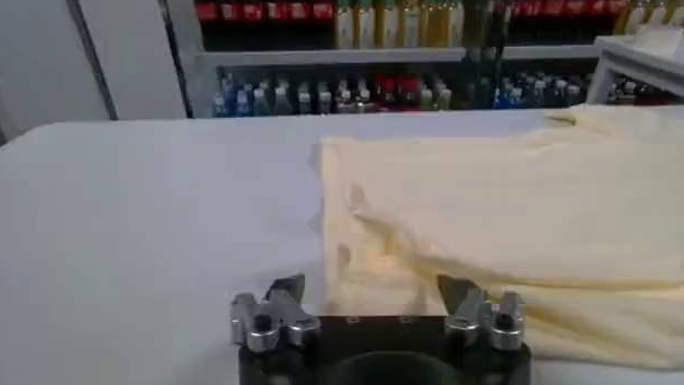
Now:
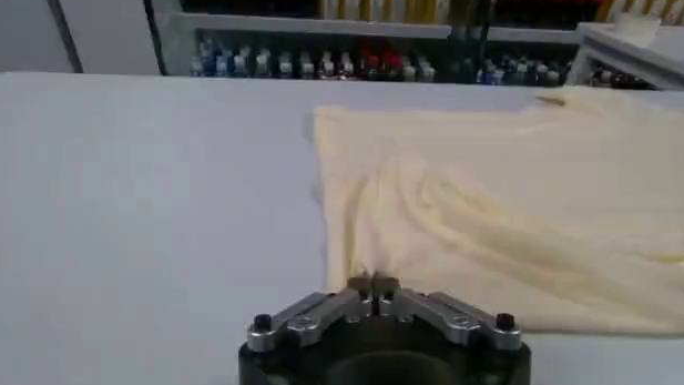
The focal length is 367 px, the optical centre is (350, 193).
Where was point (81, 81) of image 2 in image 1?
[106, 129]
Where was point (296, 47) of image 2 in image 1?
[313, 77]
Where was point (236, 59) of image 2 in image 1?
[256, 92]
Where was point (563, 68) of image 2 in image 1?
[583, 81]
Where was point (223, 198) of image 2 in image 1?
[244, 240]
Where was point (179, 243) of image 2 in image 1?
[201, 290]
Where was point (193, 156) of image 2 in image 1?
[215, 199]
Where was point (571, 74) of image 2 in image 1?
[592, 88]
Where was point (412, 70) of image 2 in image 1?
[429, 92]
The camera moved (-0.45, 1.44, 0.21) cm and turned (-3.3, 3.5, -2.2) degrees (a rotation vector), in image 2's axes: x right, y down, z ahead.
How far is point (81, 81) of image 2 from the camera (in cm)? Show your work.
Match in image 1: (106, 129)
Lens distortion: small
Without the rotation = (106, 129) rotated by (3.3, -3.5, 2.2) degrees = (72, 93)
Disparity in y = 93 - 81 = 12 px
Pixels from centre = 93 - 193 = -100 px
Depth = (focal length * move down - pixels from centre * move ahead) / disparity = (367 * 1.44 - (-100) * 0.21) / 12 = (528.48 - (-21)) / 12 = 549.48 / 12 = 45.8 cm
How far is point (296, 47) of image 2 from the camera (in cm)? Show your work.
Match in image 1: (313, 77)
Lens distortion: small
Without the rotation = (313, 77) rotated by (3.3, -3.5, 2.2) degrees = (294, 50)
Disparity in y = 50 - 47 = 3 px, too small to triangulate
Depth by eye ~ 138.7 cm
